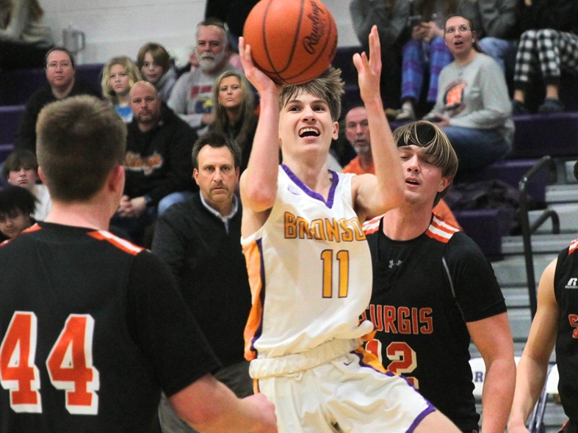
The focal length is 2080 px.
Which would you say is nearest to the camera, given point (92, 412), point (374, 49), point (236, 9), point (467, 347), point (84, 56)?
point (92, 412)

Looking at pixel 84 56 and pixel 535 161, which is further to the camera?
pixel 84 56

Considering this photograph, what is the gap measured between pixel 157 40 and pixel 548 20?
744 centimetres

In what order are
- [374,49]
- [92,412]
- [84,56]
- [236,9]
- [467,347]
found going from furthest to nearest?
1. [84,56]
2. [236,9]
3. [467,347]
4. [374,49]
5. [92,412]

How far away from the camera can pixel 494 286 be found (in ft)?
27.6

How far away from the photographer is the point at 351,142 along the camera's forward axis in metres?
16.0

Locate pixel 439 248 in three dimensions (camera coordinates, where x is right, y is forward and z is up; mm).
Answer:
(623, 8586, -132)

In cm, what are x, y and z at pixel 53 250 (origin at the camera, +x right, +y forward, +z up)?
(-61, 535, -9)

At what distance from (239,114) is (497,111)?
218 cm

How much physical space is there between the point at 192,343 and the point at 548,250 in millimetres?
11379

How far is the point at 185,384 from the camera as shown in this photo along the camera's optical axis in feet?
17.4

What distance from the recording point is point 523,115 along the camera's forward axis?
18029 millimetres

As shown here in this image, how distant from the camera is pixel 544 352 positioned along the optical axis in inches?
353

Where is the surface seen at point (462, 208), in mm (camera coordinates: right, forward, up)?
(1367, 16360, 61)

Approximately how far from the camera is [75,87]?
61.7 feet

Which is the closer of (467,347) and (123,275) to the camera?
(123,275)

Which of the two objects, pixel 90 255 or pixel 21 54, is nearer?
pixel 90 255

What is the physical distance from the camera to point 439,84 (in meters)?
17.4

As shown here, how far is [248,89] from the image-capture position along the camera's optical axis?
15.9m

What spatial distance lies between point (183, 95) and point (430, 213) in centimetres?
1037

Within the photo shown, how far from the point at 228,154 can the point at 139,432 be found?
7.38m

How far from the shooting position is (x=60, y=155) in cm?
529

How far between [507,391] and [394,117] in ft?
32.6
